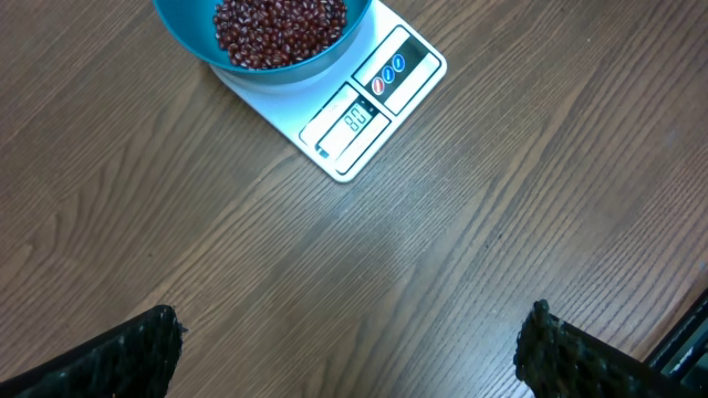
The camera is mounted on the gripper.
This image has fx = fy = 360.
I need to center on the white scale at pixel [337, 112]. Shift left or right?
Left
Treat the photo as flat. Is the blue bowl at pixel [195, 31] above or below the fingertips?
Above
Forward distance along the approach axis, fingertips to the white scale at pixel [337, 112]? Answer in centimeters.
25.4 cm
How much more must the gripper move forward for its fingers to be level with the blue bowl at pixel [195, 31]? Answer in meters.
0.243 m
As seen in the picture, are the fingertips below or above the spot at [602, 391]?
Above
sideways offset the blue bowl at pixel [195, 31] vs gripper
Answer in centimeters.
Left: 12.8 cm
